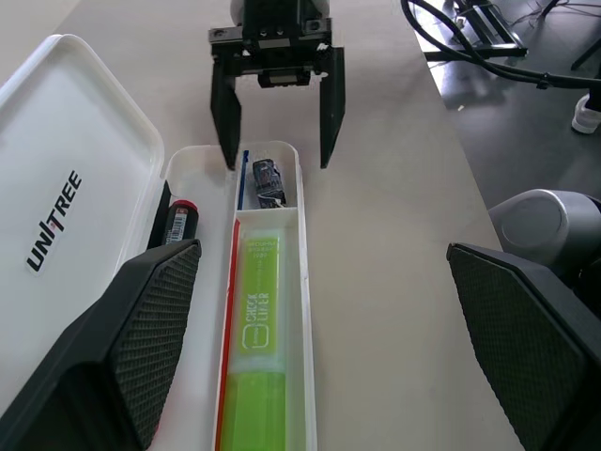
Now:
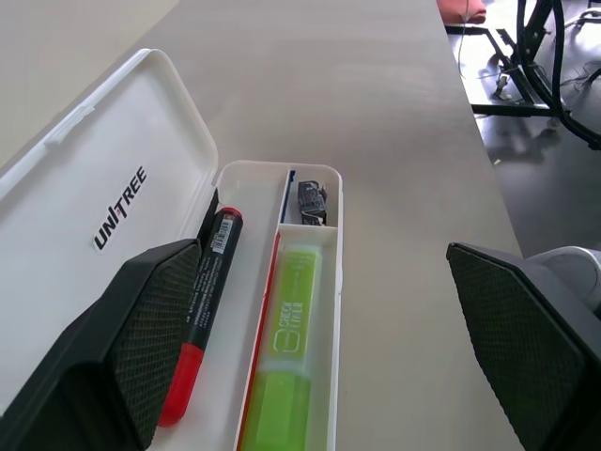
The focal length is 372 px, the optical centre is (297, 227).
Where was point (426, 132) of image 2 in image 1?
[382, 91]
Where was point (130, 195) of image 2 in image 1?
[65, 205]
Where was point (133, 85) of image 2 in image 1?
[47, 79]
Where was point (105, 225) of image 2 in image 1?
[39, 243]
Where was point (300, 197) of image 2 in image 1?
[256, 179]
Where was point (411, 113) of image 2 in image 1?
[366, 72]
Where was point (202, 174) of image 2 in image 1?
[148, 167]
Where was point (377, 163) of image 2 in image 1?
hidden
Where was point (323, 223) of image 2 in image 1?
[282, 204]
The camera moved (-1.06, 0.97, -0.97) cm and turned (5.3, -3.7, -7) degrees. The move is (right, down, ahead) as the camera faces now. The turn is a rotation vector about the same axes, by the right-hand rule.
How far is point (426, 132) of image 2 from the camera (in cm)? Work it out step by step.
Same point in image 1: (382, 91)
Lens distortion: small
With the camera's turn undone = (382, 91) rotated by (-5.3, 3.7, 7) degrees = (419, 139)
Parallax in x = 419 − 426 = -7 px, too small to triangulate
Depth by eye ≈ 35.4 cm
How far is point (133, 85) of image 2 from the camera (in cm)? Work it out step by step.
Same point in image 1: (47, 79)
Lens distortion: small
With the camera's turn undone = (47, 79) rotated by (-5.3, 3.7, 7) degrees = (104, 97)
Parallax in x = 104 − 133 = -29 px
Pixels from centre = 104 − 297 = -193 px
Depth = (focal length × move right − pixels from centre × move ahead) ÷ parallax = (372 × (-1.06) − (-193) × (-0.97)) ÷ (-29) = (-394.32 − 187.21) ÷ (-29) = -581.53 ÷ (-29) = 20.1 cm
